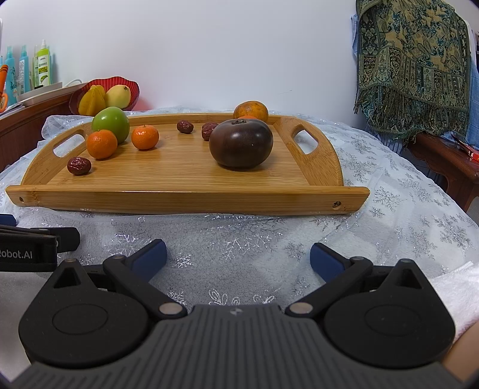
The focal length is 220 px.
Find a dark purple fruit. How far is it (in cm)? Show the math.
Location: (238, 142)
Opposite edges: (209, 143), (272, 143)
Span in pixels = 272 - 209 = 63 px
Actual span ≈ 6.3 cm
Depth = focal length * actual span / span in pixels = 220 * 6.3 / 63 = 22.0 cm
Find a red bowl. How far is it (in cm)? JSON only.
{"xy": [75, 95], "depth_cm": 48.7}
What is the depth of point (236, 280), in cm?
13.0
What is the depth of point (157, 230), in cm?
15.8
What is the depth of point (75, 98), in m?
0.480
